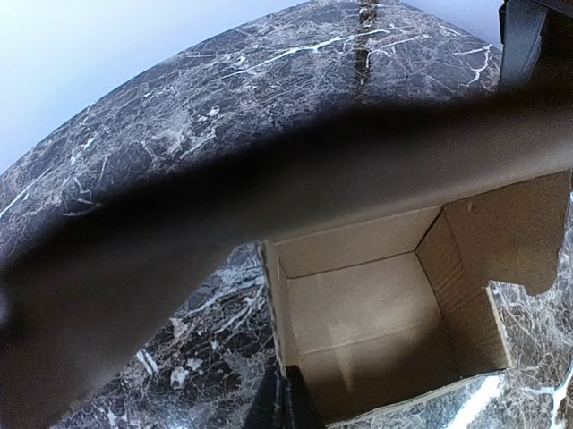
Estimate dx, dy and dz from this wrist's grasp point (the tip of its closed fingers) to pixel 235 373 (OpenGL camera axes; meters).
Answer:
(-0.031, -0.050, -0.091)

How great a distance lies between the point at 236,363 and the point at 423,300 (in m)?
0.13

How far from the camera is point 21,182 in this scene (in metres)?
0.30

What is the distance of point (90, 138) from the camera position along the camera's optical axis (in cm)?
31.7

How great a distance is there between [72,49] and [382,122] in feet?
1.34

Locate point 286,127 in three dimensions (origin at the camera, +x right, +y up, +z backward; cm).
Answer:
(0.7, 8.6, -29.1)

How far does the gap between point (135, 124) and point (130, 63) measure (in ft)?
0.50

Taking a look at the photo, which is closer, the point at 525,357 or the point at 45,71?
the point at 525,357

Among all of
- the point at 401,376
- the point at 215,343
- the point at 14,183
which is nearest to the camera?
the point at 401,376

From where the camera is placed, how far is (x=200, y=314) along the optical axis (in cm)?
20.6

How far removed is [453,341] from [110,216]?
29.2cm

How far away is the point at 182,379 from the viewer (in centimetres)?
18.2

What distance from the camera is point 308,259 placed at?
0.19 m

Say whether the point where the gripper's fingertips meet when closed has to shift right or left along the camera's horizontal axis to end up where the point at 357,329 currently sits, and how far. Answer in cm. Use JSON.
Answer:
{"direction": "right", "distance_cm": 4.7}

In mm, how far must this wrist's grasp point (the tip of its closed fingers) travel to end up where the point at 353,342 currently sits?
98

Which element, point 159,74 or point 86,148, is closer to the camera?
point 86,148

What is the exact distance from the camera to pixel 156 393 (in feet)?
0.58

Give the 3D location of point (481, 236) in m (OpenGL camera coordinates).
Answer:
(0.097, -0.010, -0.125)

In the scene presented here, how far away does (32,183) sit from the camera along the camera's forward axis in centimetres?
29.2

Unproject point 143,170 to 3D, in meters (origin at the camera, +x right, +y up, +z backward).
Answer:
(-0.133, 0.045, -0.280)

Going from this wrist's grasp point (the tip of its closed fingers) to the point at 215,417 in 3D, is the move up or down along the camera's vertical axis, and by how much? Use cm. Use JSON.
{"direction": "down", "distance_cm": 7.9}

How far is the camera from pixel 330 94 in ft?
1.03

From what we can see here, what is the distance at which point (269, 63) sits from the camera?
35.2 centimetres

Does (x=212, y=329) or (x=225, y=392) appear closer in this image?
(x=225, y=392)

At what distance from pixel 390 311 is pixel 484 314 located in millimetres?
65

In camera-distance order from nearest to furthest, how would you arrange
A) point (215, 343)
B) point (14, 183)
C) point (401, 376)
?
point (401, 376)
point (215, 343)
point (14, 183)

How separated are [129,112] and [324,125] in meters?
0.23
